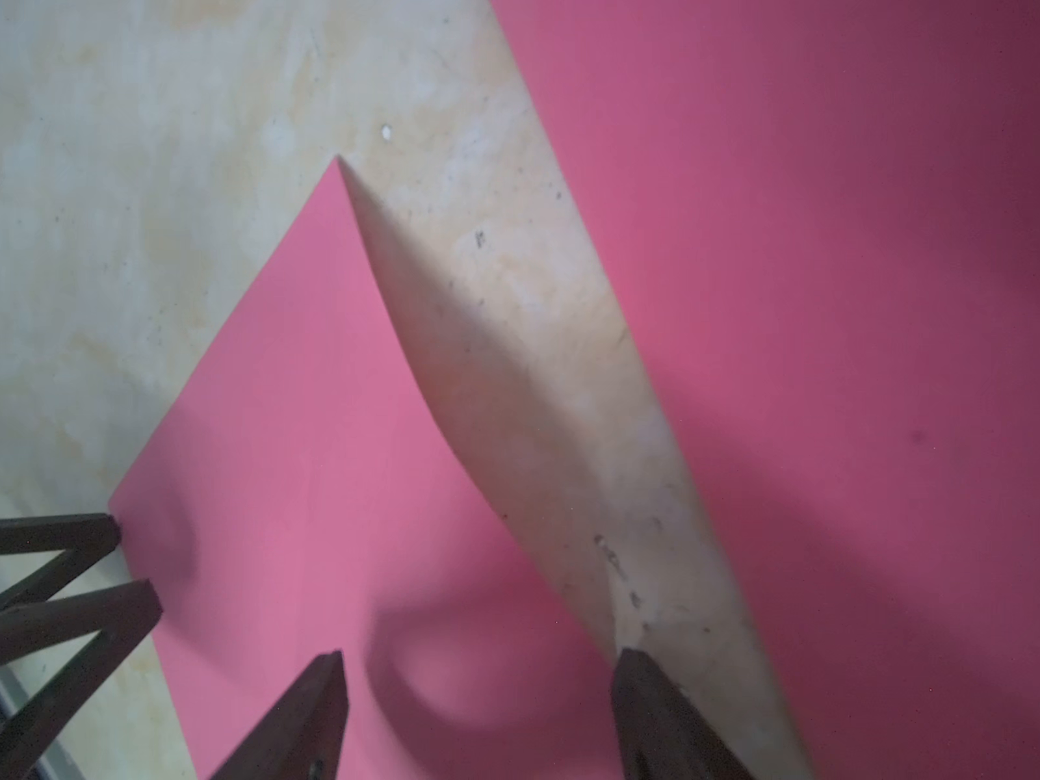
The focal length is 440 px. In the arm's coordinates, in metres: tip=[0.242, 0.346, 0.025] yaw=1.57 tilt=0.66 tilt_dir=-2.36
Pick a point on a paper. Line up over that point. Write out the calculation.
Paper: pixel (307, 439)
Spot straight below the gripper: (511, 634)
Gap right in the image ≈ -0.067 m
Gap up in the image ≈ 0.042 m
Image right, in the arm's axes = (cos(yaw), sin(yaw)) = (cos(1.57), sin(1.57)) = (0.001, 1.000)
Image up, in the arm's axes = (-sin(yaw), cos(yaw)) = (-1.000, 0.001)
Move = gap right * image right + gap up * image up = -0.067 * (0.001, 1.000) + 0.042 * (-1.000, 0.001) = (-0.042, -0.067) m
Goal = tip + move = (0.242, 0.346) + (-0.042, -0.067) = (0.200, 0.279) m
Distance to move = sqrt((-0.042)^2 + (-0.067)^2) = 0.079 m
Lined up already (within 0.02 m)? 0.079 >= 0.02, so no
